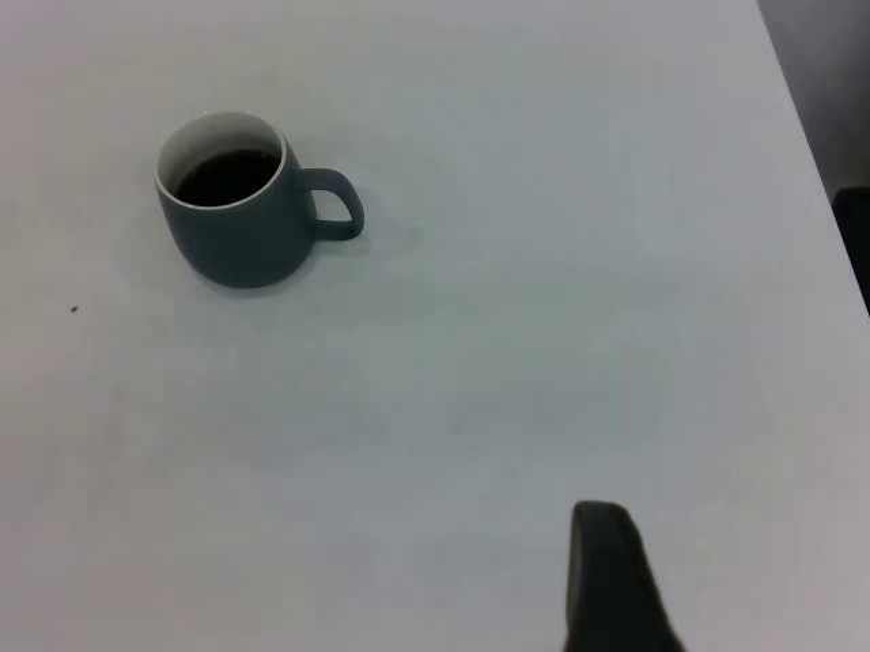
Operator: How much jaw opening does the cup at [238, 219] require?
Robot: 9cm
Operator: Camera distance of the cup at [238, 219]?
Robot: 50cm
